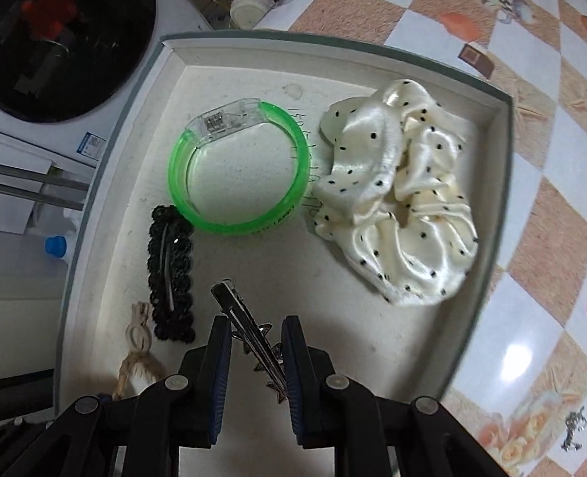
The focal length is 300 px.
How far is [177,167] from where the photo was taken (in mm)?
155

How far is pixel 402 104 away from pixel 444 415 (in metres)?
0.116

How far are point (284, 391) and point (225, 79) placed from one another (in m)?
0.188

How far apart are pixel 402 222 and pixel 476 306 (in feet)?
0.158

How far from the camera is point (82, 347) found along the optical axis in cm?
16.5

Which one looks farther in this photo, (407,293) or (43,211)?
(43,211)

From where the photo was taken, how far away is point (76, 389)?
0.162 metres

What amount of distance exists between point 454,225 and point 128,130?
188 millimetres

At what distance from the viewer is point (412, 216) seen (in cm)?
11.9

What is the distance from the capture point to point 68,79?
1.608ft

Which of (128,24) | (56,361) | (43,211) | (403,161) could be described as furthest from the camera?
(43,211)

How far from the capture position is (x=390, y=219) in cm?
12.1

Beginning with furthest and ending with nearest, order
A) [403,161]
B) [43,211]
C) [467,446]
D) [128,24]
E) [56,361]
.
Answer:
[43,211], [128,24], [56,361], [403,161], [467,446]

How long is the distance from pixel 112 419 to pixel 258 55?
189 millimetres

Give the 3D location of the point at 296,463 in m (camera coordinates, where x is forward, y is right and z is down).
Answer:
(0.138, 0.006, 0.130)

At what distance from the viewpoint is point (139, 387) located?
161mm

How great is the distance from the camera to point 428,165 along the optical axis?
112 mm

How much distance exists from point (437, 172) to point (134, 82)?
85.1 centimetres

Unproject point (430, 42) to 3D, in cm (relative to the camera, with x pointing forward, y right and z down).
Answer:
(15.2, 9.5, -12.9)

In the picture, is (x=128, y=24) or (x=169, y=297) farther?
(x=128, y=24)

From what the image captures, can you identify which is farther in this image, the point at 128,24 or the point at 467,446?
the point at 128,24

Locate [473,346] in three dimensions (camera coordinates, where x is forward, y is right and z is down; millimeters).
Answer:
(132, 98, 55)

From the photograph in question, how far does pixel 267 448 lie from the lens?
0.142 metres
